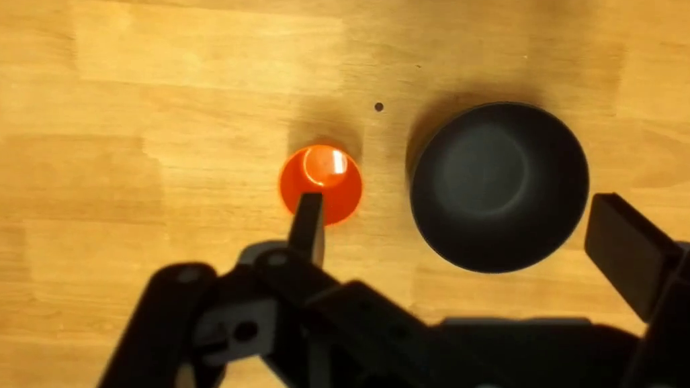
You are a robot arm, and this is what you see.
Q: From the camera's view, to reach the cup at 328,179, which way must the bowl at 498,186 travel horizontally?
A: Left.
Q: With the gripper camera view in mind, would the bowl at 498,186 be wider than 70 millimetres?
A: Yes.
